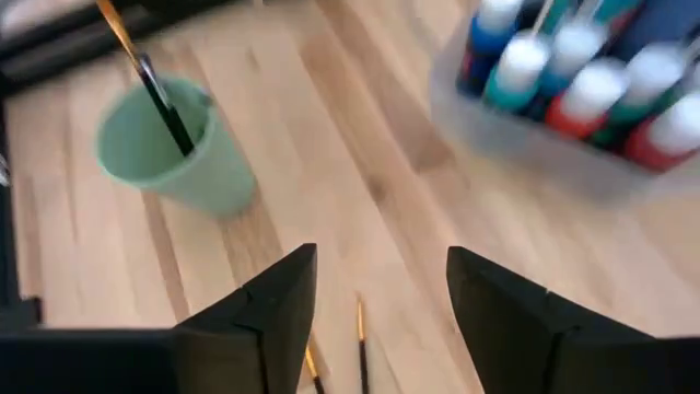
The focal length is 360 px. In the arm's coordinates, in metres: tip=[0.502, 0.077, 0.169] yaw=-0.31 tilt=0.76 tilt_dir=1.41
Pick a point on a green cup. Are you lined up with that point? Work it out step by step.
Green cup: at (205, 180)
Going straight down, the gripper lands at: (396, 310)
Error right in the picture: about -0.130 m
Error up in the picture: about 0.081 m
Picture right, in the arm's axes = (cos(yaw), sin(yaw)) = (cos(-0.31), sin(-0.31)) = (0.952, -0.305)
Picture up, in the arm's axes = (-sin(yaw), cos(yaw)) = (0.305, 0.952)
Move = error right * picture right + error up * picture up = -0.130 * (0.952, -0.305) + 0.081 * (0.305, 0.952) = (-0.099, 0.117) m
New position = tip + move = (0.502, 0.077) + (-0.099, 0.117) = (0.403, 0.194) m
Length of the move = sqrt((-0.099)^2 + 0.117^2) = 0.153 m
Lined up (within 0.02 m)? 0.153 >= 0.02, so no
